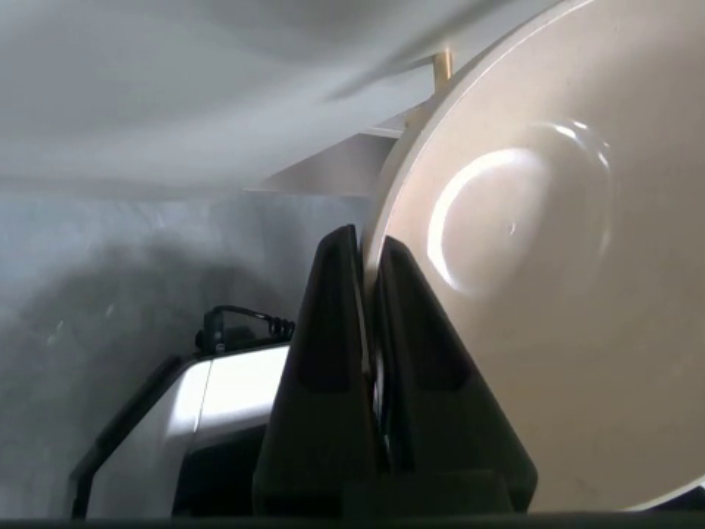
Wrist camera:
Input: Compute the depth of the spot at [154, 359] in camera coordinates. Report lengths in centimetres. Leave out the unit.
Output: 69.7
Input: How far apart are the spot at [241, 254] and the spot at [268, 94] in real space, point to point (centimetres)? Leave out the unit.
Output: 58.8
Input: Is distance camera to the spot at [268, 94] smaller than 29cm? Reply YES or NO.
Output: YES
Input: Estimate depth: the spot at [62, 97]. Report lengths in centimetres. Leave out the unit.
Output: 18.4
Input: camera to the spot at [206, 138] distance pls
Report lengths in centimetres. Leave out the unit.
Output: 26.3
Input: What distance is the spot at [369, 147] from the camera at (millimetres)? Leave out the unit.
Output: 770
